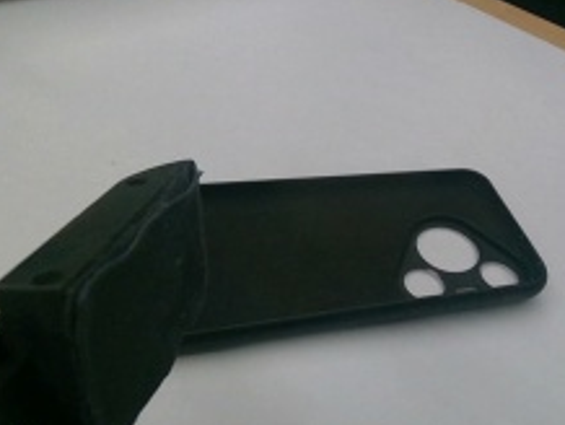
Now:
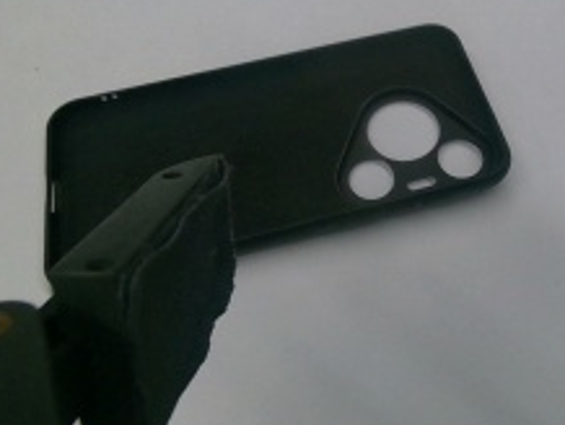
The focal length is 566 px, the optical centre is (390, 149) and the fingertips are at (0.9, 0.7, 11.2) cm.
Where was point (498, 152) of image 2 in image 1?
[534, 269]
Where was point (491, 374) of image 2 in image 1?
out of view
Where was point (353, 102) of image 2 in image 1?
[403, 221]
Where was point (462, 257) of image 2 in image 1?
[512, 356]
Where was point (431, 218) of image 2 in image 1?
[479, 321]
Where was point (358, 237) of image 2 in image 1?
[415, 330]
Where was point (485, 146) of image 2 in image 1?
[520, 267]
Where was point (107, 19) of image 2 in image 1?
[179, 133]
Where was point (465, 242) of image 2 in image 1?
[512, 343]
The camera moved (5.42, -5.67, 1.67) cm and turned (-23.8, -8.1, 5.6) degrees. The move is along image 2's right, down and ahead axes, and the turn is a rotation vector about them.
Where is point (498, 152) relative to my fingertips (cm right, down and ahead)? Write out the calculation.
In image 1: (534, 269)
Lens distortion: small
Corrected for the turn = (534, 269) rotated by (23.8, 8.1, -5.6) degrees = (625, 11)
Disparity in y = 11 - 152 = -141 px
Pixels from centre = 11 - 149 = -138 px
Depth = (focal length × move down - pixels from centre × move ahead) / disparity = (566 × (-5.67) - (-138) × 1.67) / (-141) = (-3209.22 - (-230.46)) / (-141) = -2978.76 / (-141) = 21.1 cm
Right of the camera = (x - centre x) × depth / focal length = (498 - 390) × 21.1 / 566 = 4.0 cm
Down from the camera = (y - centre y) × depth / focal length = (152 - 149) × 21.1 / 566 = 0.1 cm
From the fingertips = (right, down, depth) - fingertips = (4.0, 0.1, 21.1) - (0.9, 0.7, 11.2) = (3.1, -0.6, 9.9) cm
Between the fingers? no
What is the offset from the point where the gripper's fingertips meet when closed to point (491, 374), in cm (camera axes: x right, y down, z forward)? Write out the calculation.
In image 1: out of view, so can't triangulate
Depth by eye ≈ 18.0 cm
Right of the camera = (x - centre x) × depth / focal length = (491 - 390) × 18.0 / 566 = 3.2 cm
Down from the camera = (y - centre y) × depth / focal length = (374 - 149) × 18.0 / 566 = 7.2 cm
From the fingertips = (right, down, depth) - fingertips = (3.2, 7.2, 18.0) - (0.9, 0.7, 11.2) = (2.3, 6.5, 6.8) cm
Between the fingers? no
